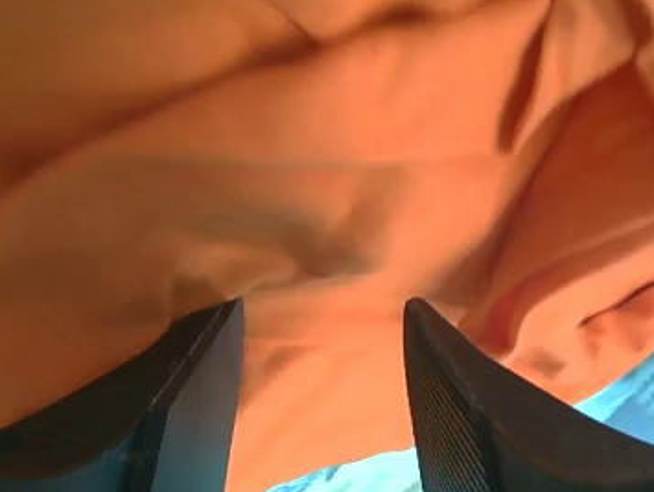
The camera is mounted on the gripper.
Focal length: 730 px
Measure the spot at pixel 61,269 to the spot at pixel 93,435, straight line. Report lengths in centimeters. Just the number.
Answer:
4.4
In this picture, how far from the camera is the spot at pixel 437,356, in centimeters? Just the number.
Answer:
10.6
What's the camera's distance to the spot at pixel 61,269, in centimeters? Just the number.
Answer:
11.3
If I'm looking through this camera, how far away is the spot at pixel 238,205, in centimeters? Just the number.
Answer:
12.3
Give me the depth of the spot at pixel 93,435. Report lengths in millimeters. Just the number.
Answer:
76
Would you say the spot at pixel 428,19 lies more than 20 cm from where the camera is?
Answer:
No
